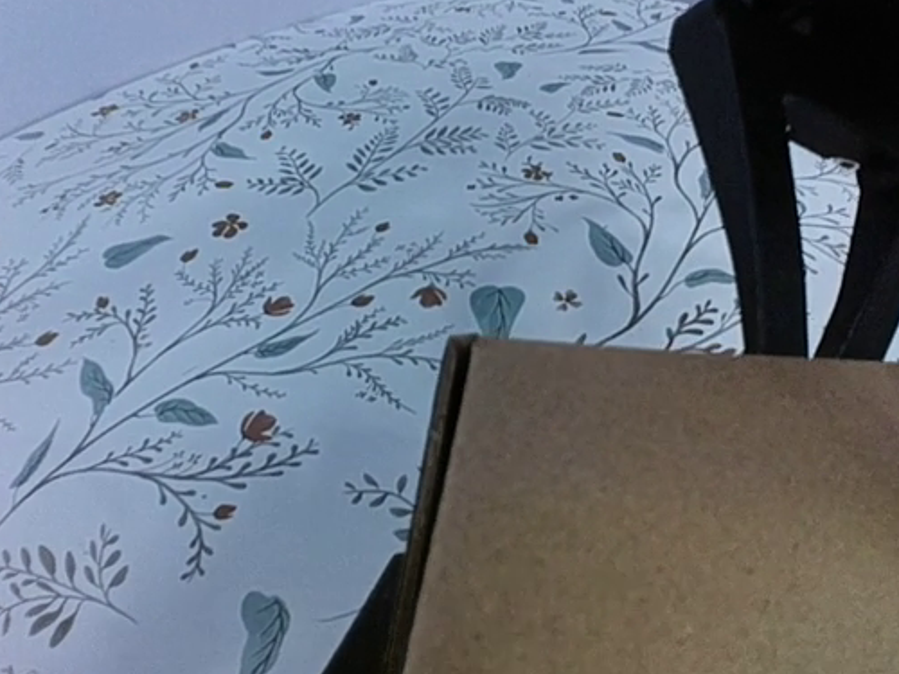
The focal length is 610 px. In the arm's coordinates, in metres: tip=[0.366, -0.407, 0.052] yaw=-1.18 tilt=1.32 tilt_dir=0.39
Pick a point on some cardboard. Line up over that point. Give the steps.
Cardboard: pixel (649, 527)
Spot straight below the gripper: (476, 582)
Offset right in the image ≈ 0.016 m
Offset up in the image ≈ -0.012 m, after correcting for the viewing angle (in raw pixels, the point is above the landing spot)
Image right, in the arm's axes = (cos(yaw), sin(yaw)) = (cos(-1.18), sin(-1.18)) = (0.381, -0.925)
Image up, in the arm's axes = (-sin(yaw), cos(yaw)) = (0.925, 0.381)
Move = offset right × image right + offset up × image up = 0.016 × (0.381, -0.925) + (-0.012) × (0.925, 0.381) = (-0.005, -0.019) m
Goal = tip + move = (0.366, -0.407) + (-0.005, -0.019) = (0.361, -0.426) m
Distance to move = √((-0.005)² + (-0.019)²) = 0.01965 m
Already lined up (within 0.02 m)? 0.01965 < 0.02, so yes
